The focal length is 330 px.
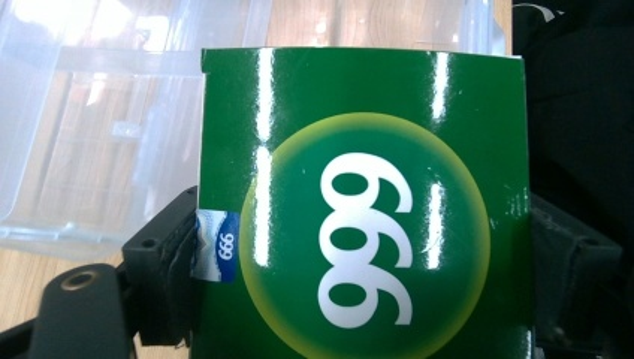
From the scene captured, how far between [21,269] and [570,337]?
1.354 ft

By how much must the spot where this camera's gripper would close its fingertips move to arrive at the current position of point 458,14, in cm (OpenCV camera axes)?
(12.1, -16.1, 18.4)

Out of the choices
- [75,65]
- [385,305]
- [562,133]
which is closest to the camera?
[385,305]

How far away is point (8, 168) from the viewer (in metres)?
0.329

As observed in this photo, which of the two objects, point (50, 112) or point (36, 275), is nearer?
point (36, 275)

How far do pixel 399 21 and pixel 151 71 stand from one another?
0.251 meters

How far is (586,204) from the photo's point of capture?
278mm

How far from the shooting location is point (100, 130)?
324mm

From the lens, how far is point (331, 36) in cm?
31.1

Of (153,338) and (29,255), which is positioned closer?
(153,338)

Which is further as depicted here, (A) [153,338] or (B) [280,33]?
(B) [280,33]

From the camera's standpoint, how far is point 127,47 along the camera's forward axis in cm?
33.9

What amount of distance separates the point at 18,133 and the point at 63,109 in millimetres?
53

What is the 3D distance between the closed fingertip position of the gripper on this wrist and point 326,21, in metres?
0.257

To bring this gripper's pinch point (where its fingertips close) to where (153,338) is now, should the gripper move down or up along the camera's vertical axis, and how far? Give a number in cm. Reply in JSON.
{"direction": "down", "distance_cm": 2.7}

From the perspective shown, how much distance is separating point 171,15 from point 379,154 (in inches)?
14.17

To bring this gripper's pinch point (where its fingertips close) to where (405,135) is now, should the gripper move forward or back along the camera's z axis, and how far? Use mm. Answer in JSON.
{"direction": "back", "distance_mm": 45}

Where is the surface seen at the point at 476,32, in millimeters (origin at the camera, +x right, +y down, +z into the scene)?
(144, -134, 292)

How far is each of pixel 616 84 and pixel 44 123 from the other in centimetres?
53.5

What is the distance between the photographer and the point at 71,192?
0.314m

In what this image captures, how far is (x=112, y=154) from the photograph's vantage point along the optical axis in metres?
0.317

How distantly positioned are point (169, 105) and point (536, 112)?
1.144 feet

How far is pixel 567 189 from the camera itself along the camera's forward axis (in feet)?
0.950

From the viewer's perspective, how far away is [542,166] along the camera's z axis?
0.300m

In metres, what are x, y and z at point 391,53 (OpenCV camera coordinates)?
(0.016, -0.027, 0.069)

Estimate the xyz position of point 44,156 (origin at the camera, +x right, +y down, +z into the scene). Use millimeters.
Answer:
(-277, -24, 327)

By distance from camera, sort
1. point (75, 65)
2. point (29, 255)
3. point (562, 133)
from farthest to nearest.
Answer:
point (75, 65) → point (29, 255) → point (562, 133)
